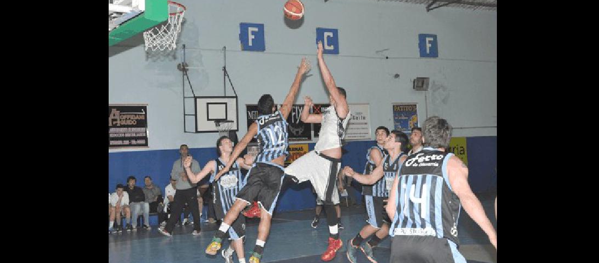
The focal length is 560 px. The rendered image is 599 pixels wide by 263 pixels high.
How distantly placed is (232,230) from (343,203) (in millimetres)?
9075

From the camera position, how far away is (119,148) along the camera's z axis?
45.2 ft

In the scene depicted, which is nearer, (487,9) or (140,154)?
(140,154)

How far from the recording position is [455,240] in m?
3.95

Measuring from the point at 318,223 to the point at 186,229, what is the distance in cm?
299

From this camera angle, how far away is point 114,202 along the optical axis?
42.0ft

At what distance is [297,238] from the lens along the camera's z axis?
10486mm

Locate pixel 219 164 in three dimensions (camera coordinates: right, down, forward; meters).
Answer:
(-1.10, 0.45, 7.77)

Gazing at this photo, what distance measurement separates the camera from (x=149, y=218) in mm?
13621

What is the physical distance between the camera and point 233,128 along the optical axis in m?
15.0

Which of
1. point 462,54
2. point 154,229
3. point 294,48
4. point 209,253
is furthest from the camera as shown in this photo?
point 462,54

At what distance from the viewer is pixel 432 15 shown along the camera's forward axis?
1854 cm

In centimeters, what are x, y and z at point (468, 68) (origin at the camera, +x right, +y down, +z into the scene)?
(576, -214, 1921)

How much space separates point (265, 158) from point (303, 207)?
890 cm

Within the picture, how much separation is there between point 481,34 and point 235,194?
14.6 meters

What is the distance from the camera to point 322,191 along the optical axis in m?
7.61

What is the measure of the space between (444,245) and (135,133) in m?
11.3

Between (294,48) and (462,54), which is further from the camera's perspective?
(462,54)

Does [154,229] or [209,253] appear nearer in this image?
[209,253]

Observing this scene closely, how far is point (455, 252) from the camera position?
3895 millimetres

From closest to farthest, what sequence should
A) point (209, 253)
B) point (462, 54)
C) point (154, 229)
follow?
1. point (209, 253)
2. point (154, 229)
3. point (462, 54)

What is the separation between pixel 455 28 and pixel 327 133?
1284 cm

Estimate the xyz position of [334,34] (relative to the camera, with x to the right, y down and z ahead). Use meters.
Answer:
(1.05, -2.86, 16.66)
